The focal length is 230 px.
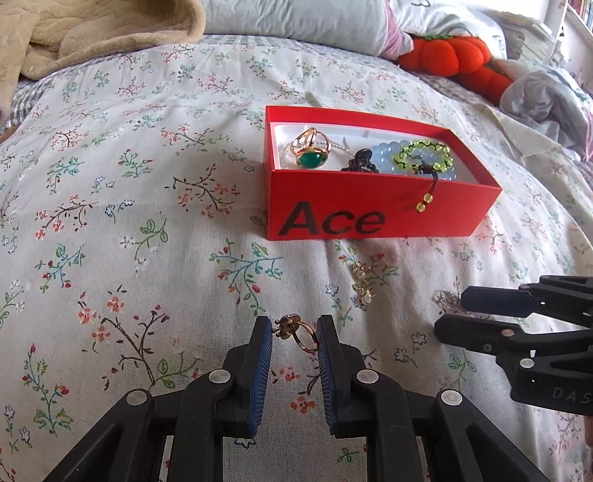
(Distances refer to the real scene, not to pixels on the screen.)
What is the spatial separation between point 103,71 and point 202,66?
0.710 ft

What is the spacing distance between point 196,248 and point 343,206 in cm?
9.7

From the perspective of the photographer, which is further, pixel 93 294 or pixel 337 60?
pixel 337 60

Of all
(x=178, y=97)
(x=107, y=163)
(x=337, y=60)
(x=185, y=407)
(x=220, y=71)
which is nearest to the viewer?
(x=185, y=407)

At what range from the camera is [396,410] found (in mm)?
61

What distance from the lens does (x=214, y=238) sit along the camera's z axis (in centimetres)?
17.5

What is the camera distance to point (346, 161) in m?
0.198

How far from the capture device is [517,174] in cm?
33.8

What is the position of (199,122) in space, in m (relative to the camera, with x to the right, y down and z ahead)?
(-0.110, -0.144, 0.269)

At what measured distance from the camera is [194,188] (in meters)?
0.196

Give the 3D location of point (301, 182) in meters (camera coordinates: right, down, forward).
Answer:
(0.003, -0.037, 0.150)

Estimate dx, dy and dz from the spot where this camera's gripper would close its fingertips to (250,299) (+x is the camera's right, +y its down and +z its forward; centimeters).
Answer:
(-2.7, -0.7, 2.3)

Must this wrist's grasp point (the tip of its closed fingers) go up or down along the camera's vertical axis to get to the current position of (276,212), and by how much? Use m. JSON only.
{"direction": "up", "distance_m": 0.058}

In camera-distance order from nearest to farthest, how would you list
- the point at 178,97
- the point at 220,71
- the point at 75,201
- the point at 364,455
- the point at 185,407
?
the point at 185,407, the point at 364,455, the point at 75,201, the point at 178,97, the point at 220,71

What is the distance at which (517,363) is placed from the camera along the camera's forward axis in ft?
0.283

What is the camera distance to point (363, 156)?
167mm

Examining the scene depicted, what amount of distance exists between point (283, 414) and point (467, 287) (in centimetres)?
15.0

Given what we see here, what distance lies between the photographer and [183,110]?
0.285 meters

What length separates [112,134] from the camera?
233mm

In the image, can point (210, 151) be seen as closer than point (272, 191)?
No

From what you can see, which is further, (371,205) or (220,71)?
(220,71)

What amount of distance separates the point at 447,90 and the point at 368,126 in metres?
0.610

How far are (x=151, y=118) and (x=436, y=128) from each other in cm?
31.3

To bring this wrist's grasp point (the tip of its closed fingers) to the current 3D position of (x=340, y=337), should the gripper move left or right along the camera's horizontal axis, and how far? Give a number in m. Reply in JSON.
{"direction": "right", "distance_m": 0.025}

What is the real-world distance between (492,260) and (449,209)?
75mm

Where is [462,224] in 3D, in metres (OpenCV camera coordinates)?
(0.139, -0.021, 0.199)

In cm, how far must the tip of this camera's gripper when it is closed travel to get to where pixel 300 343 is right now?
1.7
